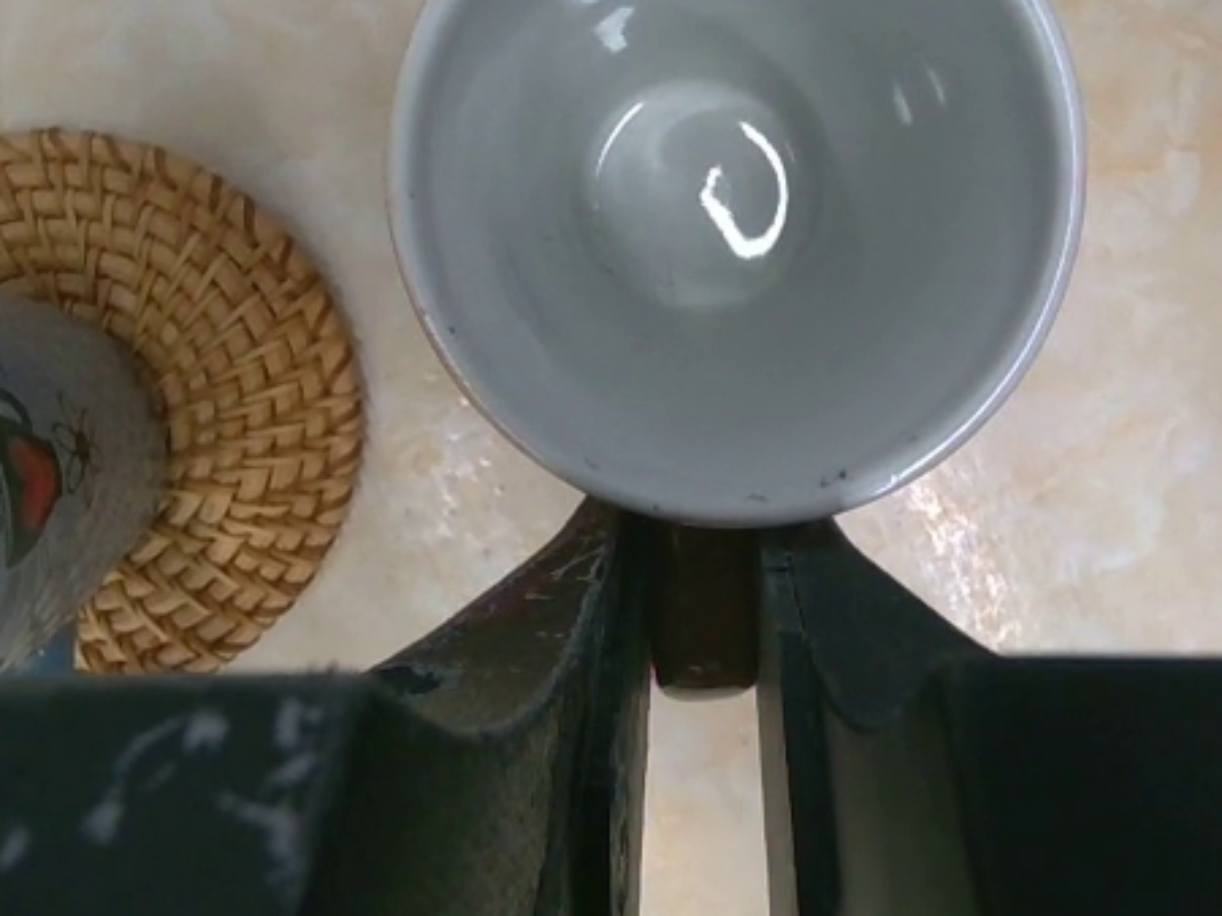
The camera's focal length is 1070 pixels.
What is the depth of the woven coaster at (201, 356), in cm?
19.4
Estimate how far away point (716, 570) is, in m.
0.118
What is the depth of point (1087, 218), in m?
0.208
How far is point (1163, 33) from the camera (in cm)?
20.8
